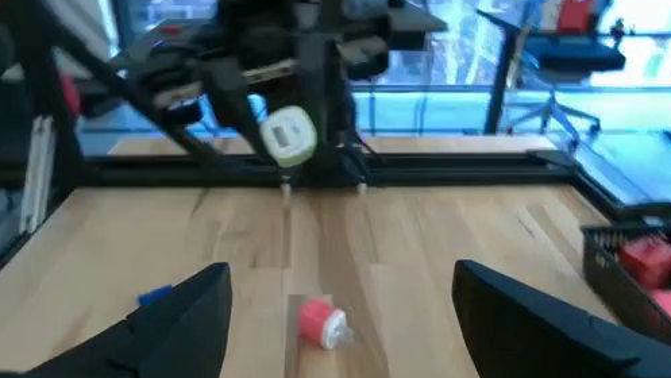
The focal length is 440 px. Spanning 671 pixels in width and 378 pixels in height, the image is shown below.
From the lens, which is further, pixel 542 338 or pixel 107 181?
pixel 107 181

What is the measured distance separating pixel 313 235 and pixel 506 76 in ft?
7.651

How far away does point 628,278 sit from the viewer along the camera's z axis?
15.73 inches

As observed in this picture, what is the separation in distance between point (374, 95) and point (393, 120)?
1.475 feet

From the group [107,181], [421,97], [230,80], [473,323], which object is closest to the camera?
[473,323]

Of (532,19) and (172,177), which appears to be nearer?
(172,177)

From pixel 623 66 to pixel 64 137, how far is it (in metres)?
3.022

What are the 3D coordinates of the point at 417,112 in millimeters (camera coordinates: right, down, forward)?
(614, -574, 3350)

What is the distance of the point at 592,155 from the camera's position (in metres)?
2.827

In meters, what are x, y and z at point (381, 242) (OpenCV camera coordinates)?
(0.053, 0.063, 0.517)

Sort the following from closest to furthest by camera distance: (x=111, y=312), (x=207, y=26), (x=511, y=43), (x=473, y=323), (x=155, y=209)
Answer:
1. (x=473, y=323)
2. (x=207, y=26)
3. (x=111, y=312)
4. (x=155, y=209)
5. (x=511, y=43)

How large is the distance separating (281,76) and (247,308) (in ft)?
0.746

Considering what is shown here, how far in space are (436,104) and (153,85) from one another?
3.415 meters

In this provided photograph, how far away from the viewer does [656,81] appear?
3.551 m

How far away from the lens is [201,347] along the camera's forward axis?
0.263ft

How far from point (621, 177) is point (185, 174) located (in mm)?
2695

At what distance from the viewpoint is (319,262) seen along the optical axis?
0.480m

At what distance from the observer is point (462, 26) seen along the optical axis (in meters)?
3.407

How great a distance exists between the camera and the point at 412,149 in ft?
2.429

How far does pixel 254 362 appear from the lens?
0.361 meters

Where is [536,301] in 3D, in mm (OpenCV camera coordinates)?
(37, 21, 82)

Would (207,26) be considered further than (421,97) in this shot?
No

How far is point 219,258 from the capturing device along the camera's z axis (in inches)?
18.84
